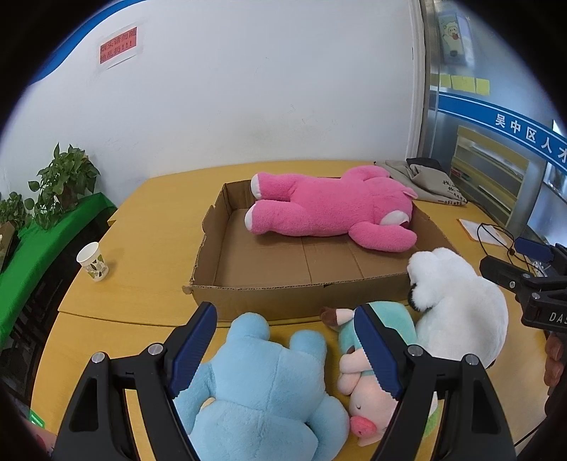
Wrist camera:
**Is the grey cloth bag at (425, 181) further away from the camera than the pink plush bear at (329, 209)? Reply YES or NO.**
YES

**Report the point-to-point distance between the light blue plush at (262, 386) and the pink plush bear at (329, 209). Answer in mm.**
330 millimeters

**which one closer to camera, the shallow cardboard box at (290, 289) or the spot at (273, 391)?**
the spot at (273, 391)

